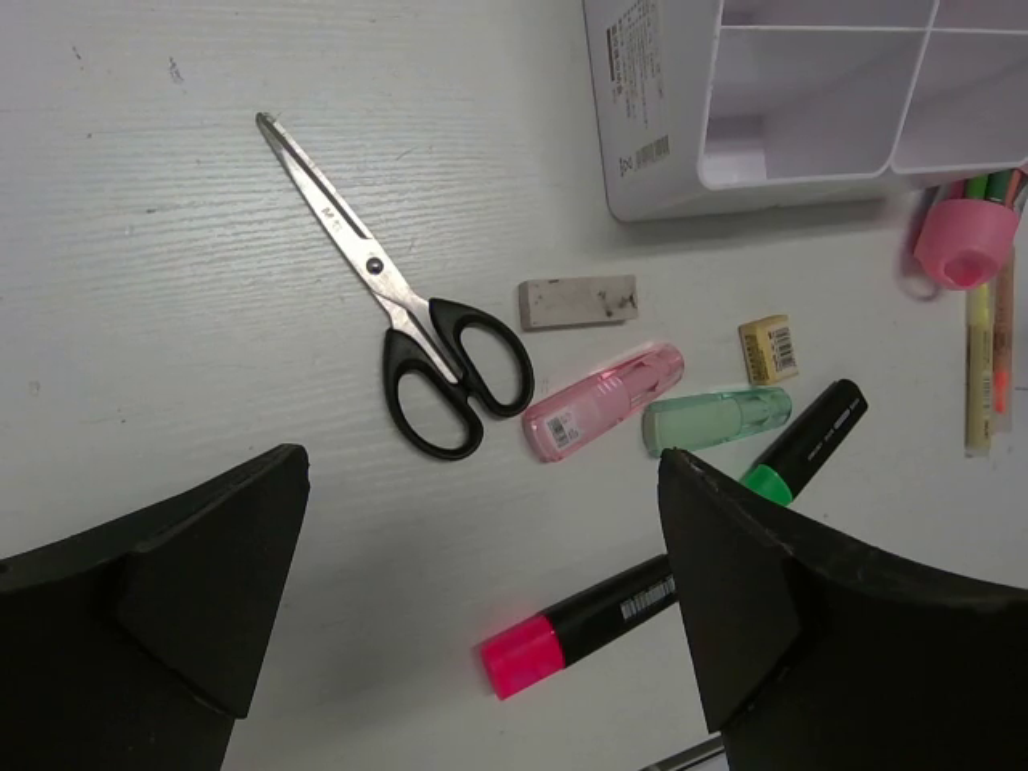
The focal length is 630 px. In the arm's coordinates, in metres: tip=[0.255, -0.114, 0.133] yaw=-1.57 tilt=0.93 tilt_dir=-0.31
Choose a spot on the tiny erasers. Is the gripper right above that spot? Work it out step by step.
Tiny erasers: pixel (577, 302)
Spot straight below the gripper: (382, 426)
Error right in the picture ~ 0.084 m
Error up in the picture ~ 0.054 m
Picture right, in the arm's axes = (cos(yaw), sin(yaw)) = (cos(-1.57), sin(-1.57)) = (0.001, -1.000)
Picture up, in the arm's axes = (-sin(yaw), cos(yaw)) = (1.000, 0.001)
Move = error right * picture right + error up * picture up = 0.084 * (0.001, -1.000) + 0.054 * (1.000, 0.001) = (0.054, -0.084) m
Target = tip + move = (0.255, -0.114) + (0.054, -0.084) = (0.309, -0.198) m
Length of the move = sqrt(0.054**2 + (-0.084)**2) = 0.100 m
Lined up (within 0.02 m)? 0.100 >= 0.02, so no
